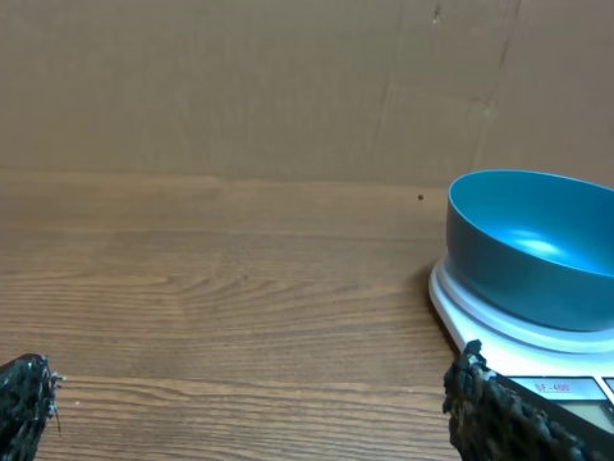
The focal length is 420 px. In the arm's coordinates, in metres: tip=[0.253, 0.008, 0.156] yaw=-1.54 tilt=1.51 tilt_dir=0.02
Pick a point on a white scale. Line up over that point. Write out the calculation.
White scale: pixel (592, 370)
Going straight down, the gripper lands: below the image
Offset right in the image ~ 0.245 m
Offset up in the image ~ 0.136 m
Image right, in the arm's axes = (cos(yaw), sin(yaw)) = (cos(-1.54), sin(-1.54)) = (0.031, -1.000)
Image up, in the arm's axes = (-sin(yaw), cos(yaw)) = (1.000, 0.031)
Move = offset right * image right + offset up * image up = 0.245 * (0.031, -1.000) + 0.136 * (1.000, 0.031) = (0.144, -0.241) m
Goal = tip + move = (0.253, 0.008) + (0.144, -0.241) = (0.397, -0.233) m
Length of the move = sqrt(0.144**2 + (-0.241)**2) = 0.281 m
Already lined up (within 0.02 m)? 0.281 >= 0.02, so no
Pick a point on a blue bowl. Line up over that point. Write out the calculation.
Blue bowl: pixel (555, 238)
Going straight down, the gripper lands: below the image
Offset right in the image ~ 0.287 m
Offset up in the image ~ 0.264 m
Image right, in the arm's axes = (cos(yaw), sin(yaw)) = (cos(-1.54), sin(-1.54)) = (0.031, -1.000)
Image up, in the arm's axes = (-sin(yaw), cos(yaw)) = (1.000, 0.031)
Move = offset right * image right + offset up * image up = 0.287 * (0.031, -1.000) + 0.264 * (1.000, 0.031) = (0.273, -0.279) m
Goal = tip + move = (0.253, 0.008) + (0.273, -0.279) = (0.526, -0.271) m
Length of the move = sqrt(0.273**2 + (-0.279)**2) = 0.390 m
Already lined up (within 0.02 m)? 0.390 >= 0.02, so no
